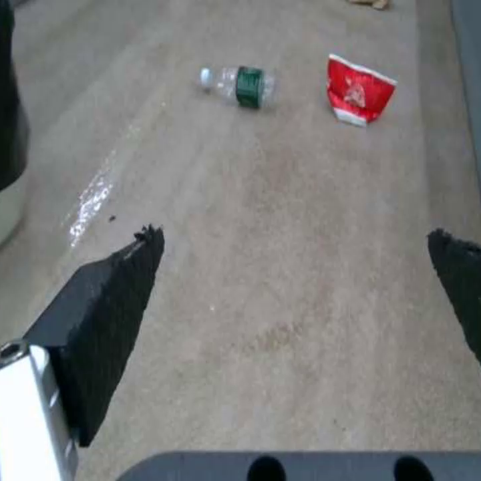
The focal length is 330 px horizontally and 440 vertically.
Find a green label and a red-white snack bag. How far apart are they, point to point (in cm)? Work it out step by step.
Green label: pixel (248, 77), depth ≈ 71.8 cm
Red-white snack bag: pixel (360, 92), depth ≈ 74.8 cm
Difference in the image plane ≈ 25.4 cm
Depth difference = 74.8 − 71.8 = 3.0 cm
Total distance = √(difference in the image plane² + depth difference²) = √(25.4² + 3.0²) = 25.6 cm
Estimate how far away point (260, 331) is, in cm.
47.9
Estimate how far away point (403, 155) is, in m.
0.736
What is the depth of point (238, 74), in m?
0.724
